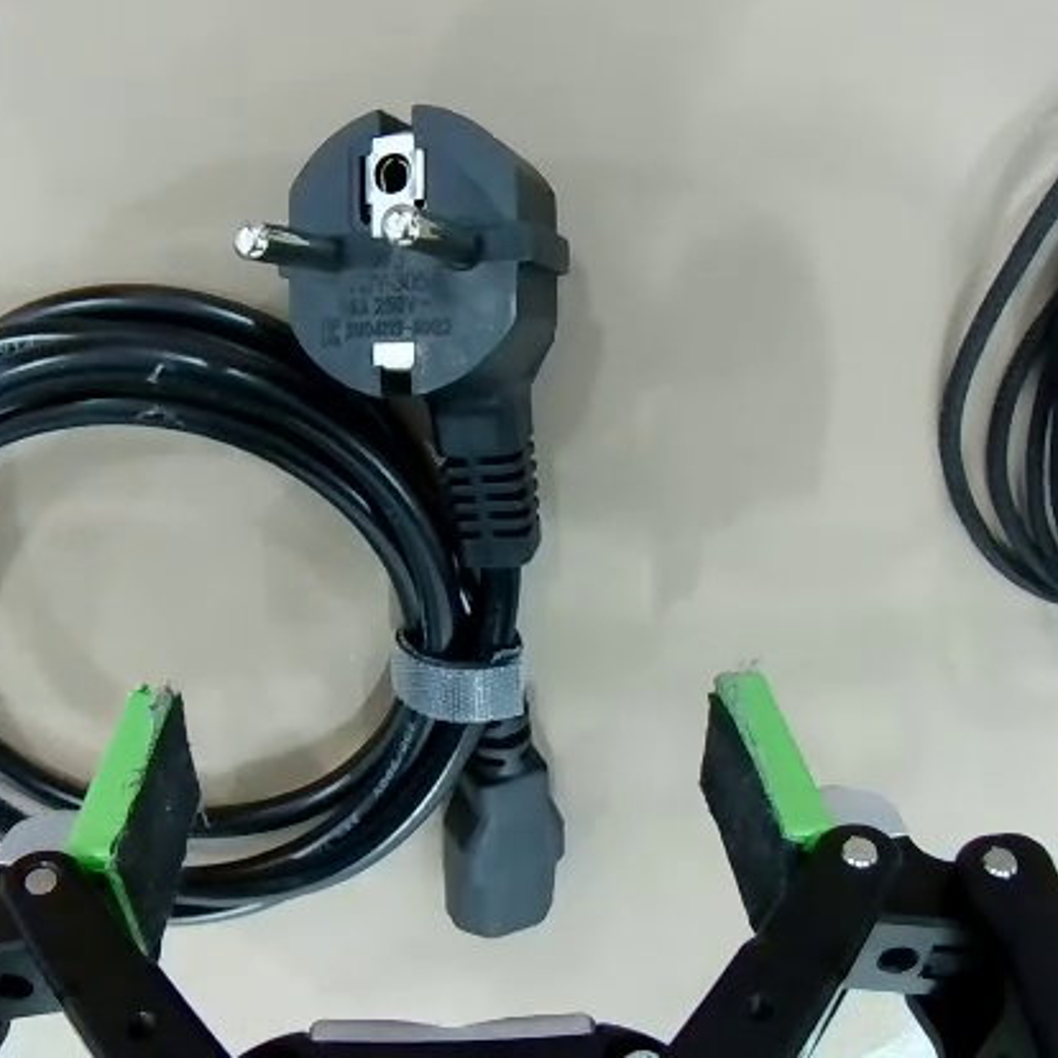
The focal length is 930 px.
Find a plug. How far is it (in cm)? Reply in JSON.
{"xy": [420, 254], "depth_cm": 11.1}
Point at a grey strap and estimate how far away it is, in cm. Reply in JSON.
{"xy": [461, 693], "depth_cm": 14.7}
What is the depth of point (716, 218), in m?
0.150
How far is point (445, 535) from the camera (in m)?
0.146
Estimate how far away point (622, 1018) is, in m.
0.216
